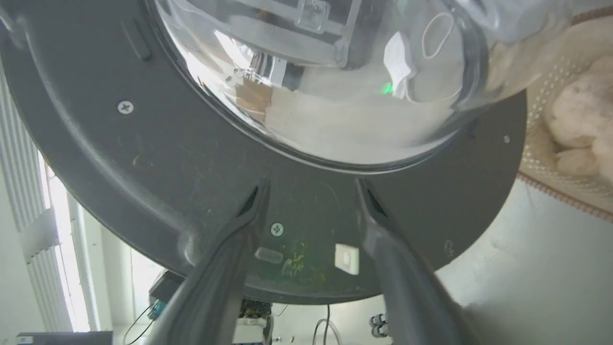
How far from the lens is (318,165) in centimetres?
15.5

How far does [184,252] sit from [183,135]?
6.3cm

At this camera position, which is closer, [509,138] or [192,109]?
[192,109]

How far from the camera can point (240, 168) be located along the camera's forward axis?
0.14 m

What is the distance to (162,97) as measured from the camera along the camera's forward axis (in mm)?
127

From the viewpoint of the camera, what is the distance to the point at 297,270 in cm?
13.6

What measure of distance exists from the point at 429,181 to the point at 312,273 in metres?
0.11

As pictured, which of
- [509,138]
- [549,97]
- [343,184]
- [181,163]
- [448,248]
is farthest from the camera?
[549,97]

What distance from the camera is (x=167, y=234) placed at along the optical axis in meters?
0.12

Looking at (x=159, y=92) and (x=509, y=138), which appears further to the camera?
(x=509, y=138)

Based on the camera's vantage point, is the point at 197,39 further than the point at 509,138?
No

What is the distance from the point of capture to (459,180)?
0.19 meters

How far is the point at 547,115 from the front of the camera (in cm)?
34.6

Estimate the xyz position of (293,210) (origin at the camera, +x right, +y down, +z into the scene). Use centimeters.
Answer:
(-0.7, 2.4, 14.2)

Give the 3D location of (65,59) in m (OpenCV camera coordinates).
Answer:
(-0.122, -0.056, 0.112)

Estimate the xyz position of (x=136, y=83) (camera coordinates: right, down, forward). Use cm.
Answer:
(-9.1, -4.6, 12.3)

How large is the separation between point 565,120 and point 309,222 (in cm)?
41.7

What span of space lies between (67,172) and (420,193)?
21.3cm

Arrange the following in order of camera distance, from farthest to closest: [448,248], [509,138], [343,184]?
[509,138]
[448,248]
[343,184]

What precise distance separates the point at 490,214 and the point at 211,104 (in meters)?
0.24

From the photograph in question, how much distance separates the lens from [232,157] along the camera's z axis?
0.443 feet

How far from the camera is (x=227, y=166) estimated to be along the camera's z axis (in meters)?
0.13

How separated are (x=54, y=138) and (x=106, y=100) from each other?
0.098ft
